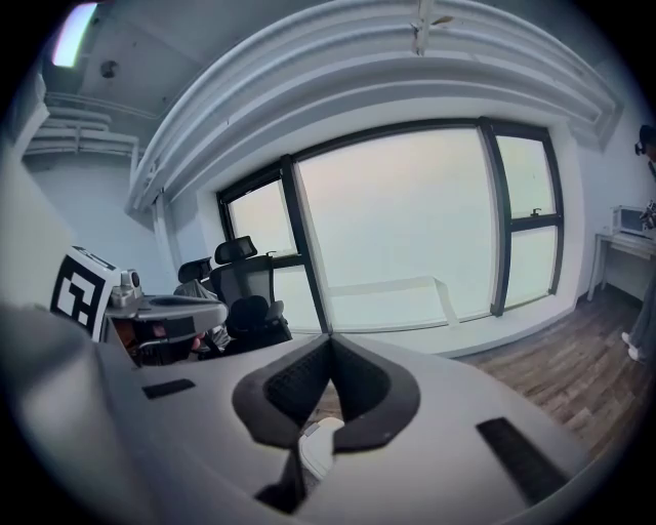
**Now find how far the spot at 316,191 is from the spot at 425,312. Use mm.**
1431

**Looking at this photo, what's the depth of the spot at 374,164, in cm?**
107.2

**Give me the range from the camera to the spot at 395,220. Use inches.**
44.4

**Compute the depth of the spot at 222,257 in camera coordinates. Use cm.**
107.2

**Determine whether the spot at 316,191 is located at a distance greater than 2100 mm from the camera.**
no

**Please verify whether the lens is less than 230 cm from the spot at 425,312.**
yes

